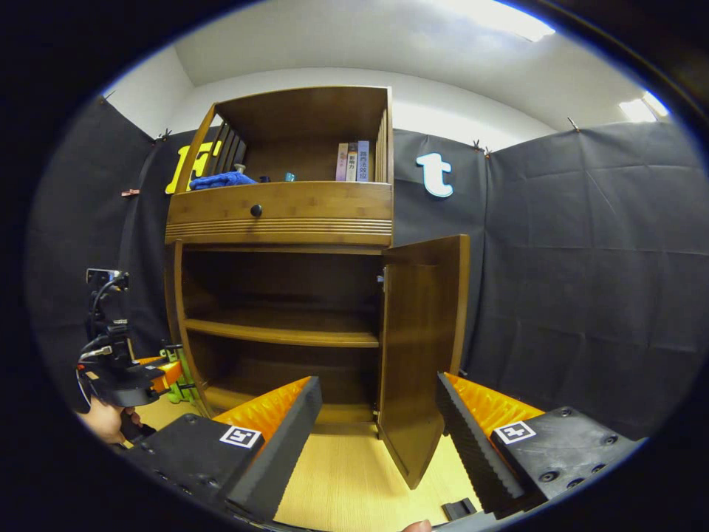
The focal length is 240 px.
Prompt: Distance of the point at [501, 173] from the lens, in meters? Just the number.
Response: 0.998

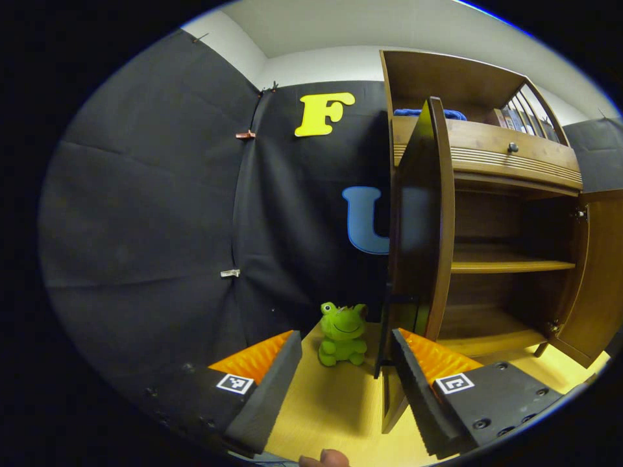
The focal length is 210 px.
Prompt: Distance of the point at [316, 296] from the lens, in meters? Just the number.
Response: 0.928

